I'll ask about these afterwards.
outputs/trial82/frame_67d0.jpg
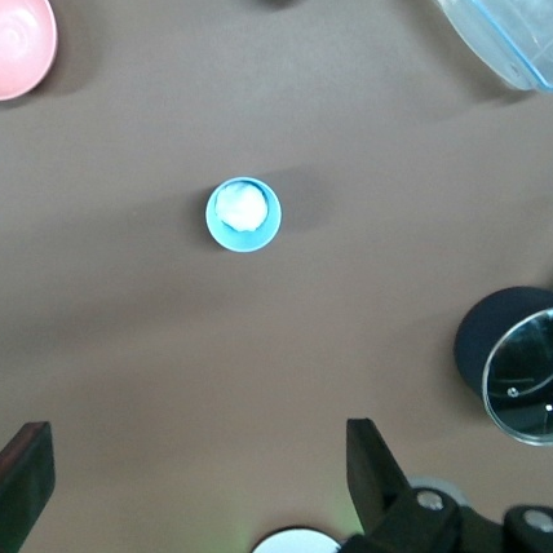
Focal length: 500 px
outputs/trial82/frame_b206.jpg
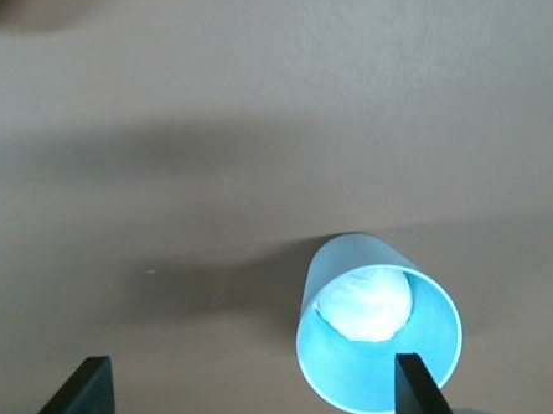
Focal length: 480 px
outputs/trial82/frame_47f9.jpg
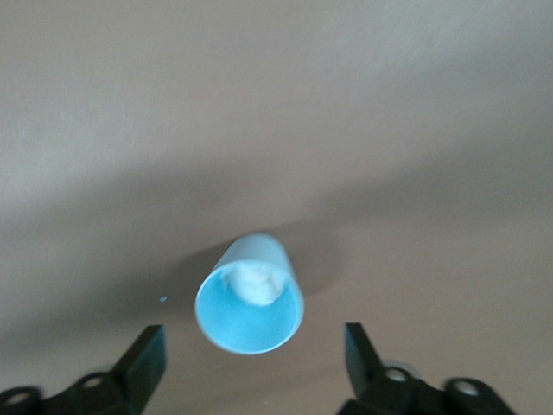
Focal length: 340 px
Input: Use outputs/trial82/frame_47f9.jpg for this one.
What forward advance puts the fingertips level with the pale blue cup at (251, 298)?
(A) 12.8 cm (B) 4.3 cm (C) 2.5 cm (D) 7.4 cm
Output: A
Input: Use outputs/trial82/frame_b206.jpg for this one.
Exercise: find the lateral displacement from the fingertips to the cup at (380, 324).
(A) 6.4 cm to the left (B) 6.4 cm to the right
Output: B
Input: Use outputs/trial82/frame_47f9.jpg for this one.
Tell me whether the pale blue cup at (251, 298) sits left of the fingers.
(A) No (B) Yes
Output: B
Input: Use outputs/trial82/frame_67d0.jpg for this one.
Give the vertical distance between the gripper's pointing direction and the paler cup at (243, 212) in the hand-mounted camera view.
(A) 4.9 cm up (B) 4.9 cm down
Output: A
